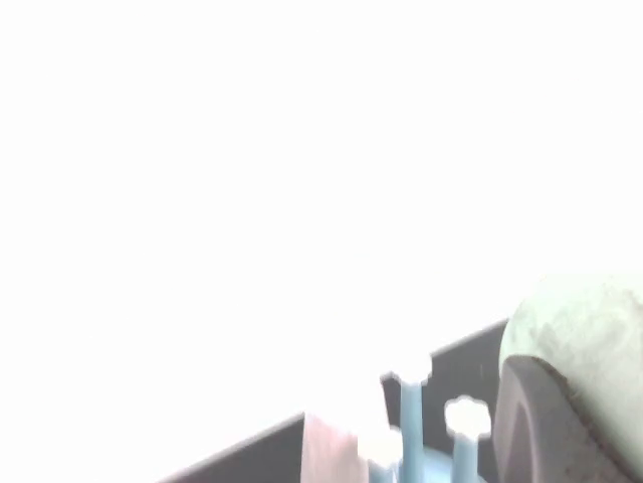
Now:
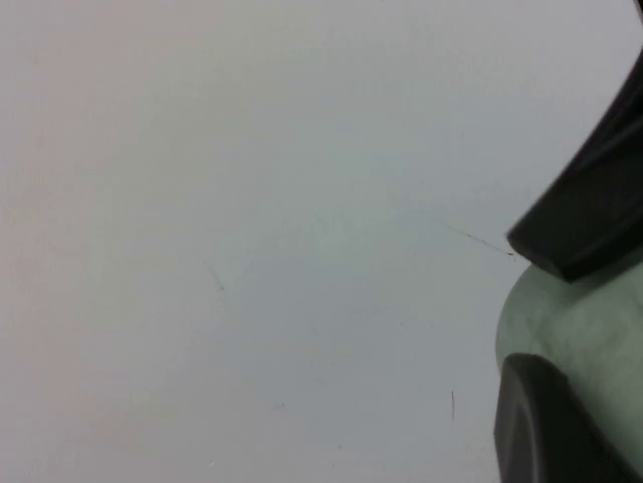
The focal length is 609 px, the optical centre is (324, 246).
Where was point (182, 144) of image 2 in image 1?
out of view
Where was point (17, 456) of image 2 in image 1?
out of view
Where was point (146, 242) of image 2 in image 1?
out of view
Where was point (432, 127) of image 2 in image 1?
out of view
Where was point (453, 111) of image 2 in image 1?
out of view
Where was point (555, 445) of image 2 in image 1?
on the gripper
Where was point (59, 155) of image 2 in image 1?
out of view
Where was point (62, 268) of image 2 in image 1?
out of view
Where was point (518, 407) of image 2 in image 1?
on the gripper
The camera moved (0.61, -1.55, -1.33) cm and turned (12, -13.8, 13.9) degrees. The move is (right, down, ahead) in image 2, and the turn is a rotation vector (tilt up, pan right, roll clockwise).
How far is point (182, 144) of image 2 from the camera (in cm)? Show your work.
Match in image 1: out of view, so can't triangulate
Estimated depth: about 48.8 cm
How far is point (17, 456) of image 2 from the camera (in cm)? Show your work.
Match in image 1: out of view, so can't triangulate
Estimated depth: about 45.2 cm
